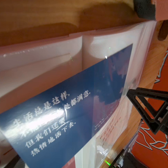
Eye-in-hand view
1. Can you confirm the navy card at (58, 118) lies to the right of the end effector? Answer in JSON.
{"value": false}
2. What is the projected distance from the fingertips to the navy card at (58, 118) along the approach direction in cm? Round it. Answer in JSON.
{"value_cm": 2}
